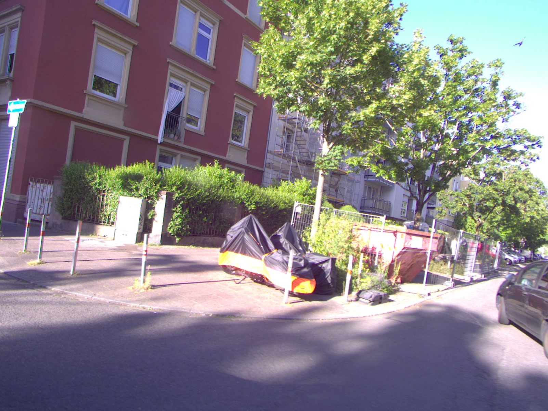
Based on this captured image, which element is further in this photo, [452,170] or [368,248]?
[452,170]

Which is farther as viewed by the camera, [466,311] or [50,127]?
[50,127]

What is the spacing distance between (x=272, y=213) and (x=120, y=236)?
19.6 ft

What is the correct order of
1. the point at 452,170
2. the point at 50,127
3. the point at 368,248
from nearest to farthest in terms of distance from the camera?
the point at 368,248 → the point at 50,127 → the point at 452,170

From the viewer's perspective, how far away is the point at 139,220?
10.1m

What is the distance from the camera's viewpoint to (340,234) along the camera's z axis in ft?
29.8

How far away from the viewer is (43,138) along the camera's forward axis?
37.9ft

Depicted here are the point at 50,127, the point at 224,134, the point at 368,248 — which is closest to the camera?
the point at 368,248

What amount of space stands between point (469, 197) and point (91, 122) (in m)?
30.9

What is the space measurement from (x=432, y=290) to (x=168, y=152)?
39.0 ft

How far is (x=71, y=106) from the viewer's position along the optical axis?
39.9ft

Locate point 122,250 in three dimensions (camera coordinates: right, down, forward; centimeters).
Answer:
(-407, 118, 902)

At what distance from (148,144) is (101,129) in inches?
77.1

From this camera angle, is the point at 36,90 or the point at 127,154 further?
the point at 127,154

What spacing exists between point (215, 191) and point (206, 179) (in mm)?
559

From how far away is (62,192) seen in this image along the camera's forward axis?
35.6 ft

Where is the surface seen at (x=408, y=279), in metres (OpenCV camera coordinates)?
(4.40, 2.34, 11.11)

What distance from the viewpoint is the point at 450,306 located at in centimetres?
879

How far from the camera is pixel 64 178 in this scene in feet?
35.0

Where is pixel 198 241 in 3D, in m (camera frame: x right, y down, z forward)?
(-2.56, 1.18, 11.40)

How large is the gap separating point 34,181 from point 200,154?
7036mm

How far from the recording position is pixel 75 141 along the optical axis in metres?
12.4

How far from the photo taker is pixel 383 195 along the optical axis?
33654 mm
